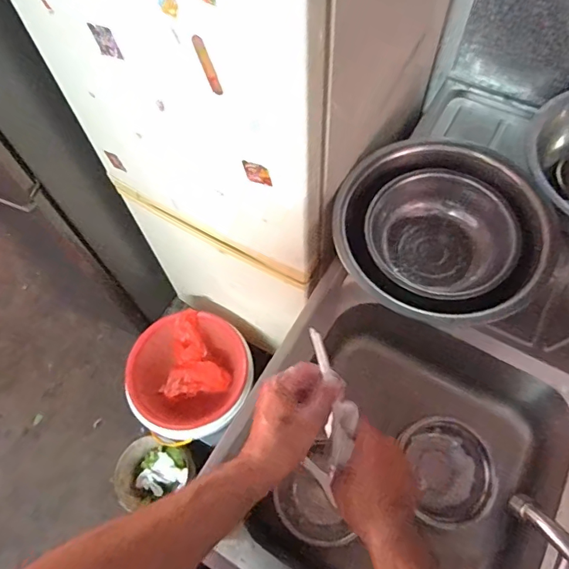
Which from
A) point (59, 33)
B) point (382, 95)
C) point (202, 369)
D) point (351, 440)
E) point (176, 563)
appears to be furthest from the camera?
point (202, 369)

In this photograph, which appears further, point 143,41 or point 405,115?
point 405,115

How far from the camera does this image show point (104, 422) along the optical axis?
1571 millimetres

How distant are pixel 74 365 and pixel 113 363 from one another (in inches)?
5.08

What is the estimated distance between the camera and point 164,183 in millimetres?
886

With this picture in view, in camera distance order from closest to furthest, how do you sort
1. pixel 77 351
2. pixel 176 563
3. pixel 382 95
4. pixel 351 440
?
pixel 176 563
pixel 351 440
pixel 382 95
pixel 77 351

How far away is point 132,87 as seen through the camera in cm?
65.6

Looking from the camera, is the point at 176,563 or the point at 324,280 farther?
the point at 324,280

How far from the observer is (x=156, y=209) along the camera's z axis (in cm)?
101.0

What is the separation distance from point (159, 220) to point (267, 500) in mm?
757

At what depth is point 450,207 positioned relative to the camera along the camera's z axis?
788mm

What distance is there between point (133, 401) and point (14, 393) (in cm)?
67.4

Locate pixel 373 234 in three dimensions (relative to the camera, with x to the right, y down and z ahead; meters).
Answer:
(0.153, -0.086, 0.785)

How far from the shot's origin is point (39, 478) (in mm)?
1521

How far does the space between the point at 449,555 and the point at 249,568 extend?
1.180 ft

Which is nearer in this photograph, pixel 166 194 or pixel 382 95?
pixel 382 95

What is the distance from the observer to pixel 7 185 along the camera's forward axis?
2.999 feet

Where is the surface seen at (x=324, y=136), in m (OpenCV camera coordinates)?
(0.052, -0.196, 0.605)

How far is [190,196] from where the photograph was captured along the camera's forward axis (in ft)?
2.886

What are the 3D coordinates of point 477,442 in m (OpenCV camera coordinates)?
(0.325, 0.267, 0.772)

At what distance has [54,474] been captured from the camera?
5.025ft

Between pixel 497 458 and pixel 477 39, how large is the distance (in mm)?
805

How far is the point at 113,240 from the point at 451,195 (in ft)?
3.675
